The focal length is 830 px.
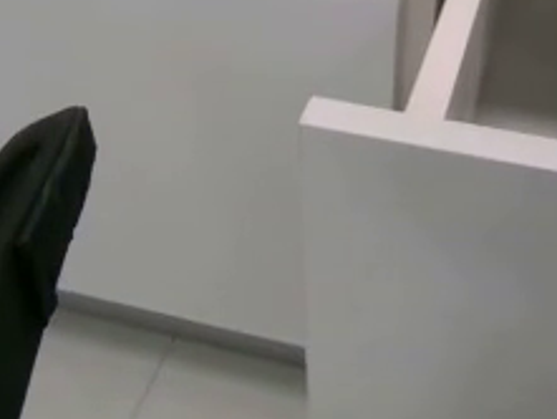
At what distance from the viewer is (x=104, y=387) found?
0.770 meters

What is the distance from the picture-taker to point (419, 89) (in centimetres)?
36.8

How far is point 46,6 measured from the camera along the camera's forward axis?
0.539 meters

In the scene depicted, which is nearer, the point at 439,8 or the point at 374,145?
the point at 374,145

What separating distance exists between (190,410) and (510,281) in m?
0.507

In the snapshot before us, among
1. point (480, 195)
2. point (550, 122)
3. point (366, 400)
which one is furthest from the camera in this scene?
point (550, 122)

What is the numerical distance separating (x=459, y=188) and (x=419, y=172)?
14 millimetres

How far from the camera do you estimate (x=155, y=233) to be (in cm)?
64.8

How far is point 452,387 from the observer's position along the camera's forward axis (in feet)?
1.142

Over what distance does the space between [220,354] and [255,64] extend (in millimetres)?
349

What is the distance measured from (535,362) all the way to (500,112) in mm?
268

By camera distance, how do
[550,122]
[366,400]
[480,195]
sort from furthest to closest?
[550,122] → [366,400] → [480,195]

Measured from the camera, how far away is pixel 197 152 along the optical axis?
22.85 inches

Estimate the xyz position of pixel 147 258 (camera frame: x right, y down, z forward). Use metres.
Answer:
(-0.103, 0.039, 0.670)

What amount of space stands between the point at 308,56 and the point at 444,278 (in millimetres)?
234

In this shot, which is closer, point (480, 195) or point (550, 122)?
point (480, 195)

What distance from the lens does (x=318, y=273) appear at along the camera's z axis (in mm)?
327

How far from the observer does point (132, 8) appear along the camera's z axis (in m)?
0.520

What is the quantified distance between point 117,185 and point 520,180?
0.415 m

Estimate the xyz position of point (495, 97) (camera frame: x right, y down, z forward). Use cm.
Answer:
(15.1, -7.8, 55.9)

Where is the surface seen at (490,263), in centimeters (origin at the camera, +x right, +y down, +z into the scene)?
(7.7, 1.9, 29.2)

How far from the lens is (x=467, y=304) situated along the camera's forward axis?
0.310 m
